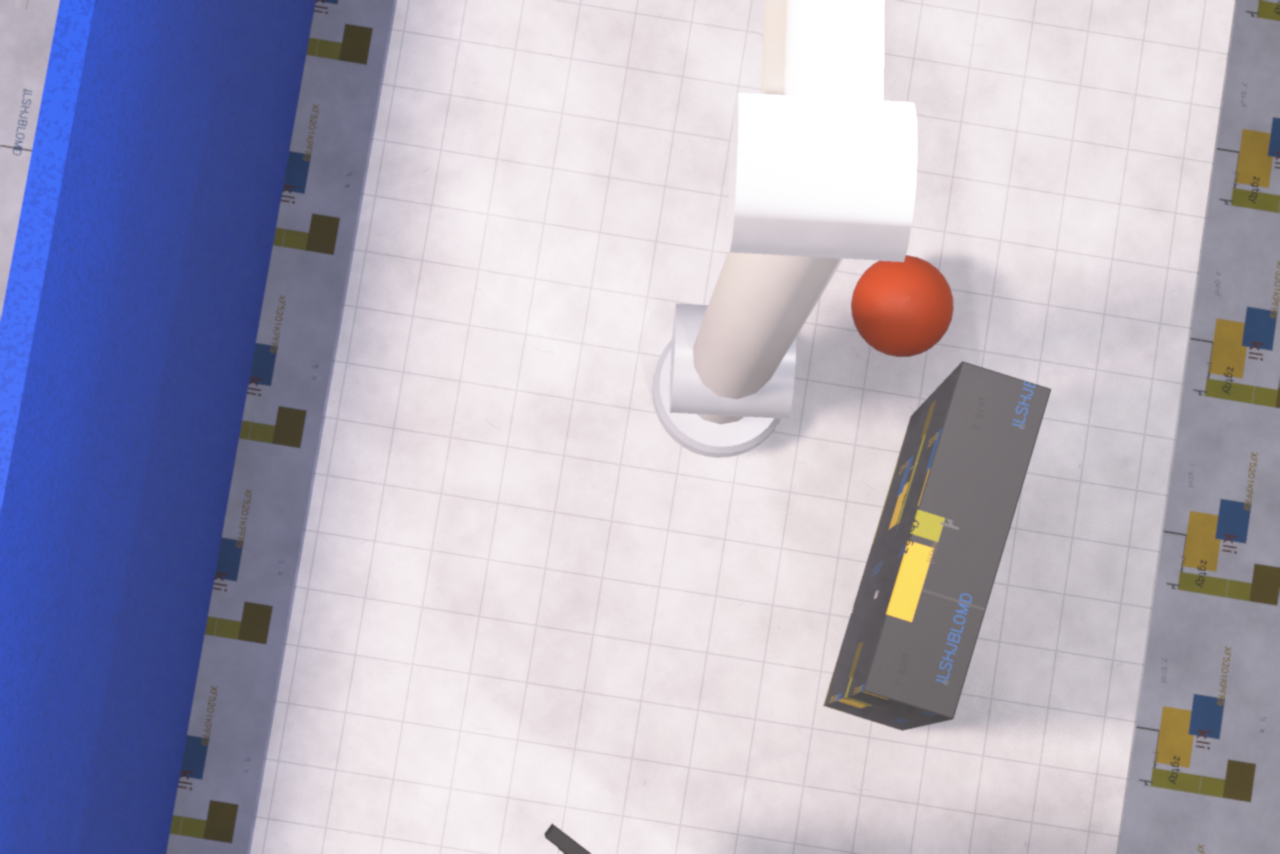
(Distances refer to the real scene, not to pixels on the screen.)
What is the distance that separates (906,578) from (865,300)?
28.5 cm

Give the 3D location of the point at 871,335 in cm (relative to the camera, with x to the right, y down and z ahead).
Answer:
(15.0, -5.9, 208.0)

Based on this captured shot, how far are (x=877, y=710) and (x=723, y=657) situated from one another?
0.527ft

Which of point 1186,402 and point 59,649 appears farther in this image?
point 1186,402

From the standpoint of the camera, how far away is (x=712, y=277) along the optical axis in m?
2.129

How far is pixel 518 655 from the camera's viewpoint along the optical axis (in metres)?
2.095

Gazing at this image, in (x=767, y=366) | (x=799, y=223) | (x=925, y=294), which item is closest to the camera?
(x=799, y=223)

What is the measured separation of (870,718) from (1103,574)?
18.6cm

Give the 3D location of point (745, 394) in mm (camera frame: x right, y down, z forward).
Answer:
(64, -20, 1936)

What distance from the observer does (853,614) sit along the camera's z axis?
2080 millimetres

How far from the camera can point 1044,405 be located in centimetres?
186.0

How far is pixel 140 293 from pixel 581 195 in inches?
12.75

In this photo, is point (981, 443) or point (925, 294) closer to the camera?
point (981, 443)

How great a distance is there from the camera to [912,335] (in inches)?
81.49

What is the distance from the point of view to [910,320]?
2065 millimetres

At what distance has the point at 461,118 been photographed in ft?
7.008

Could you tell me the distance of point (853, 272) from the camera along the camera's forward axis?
2132 mm
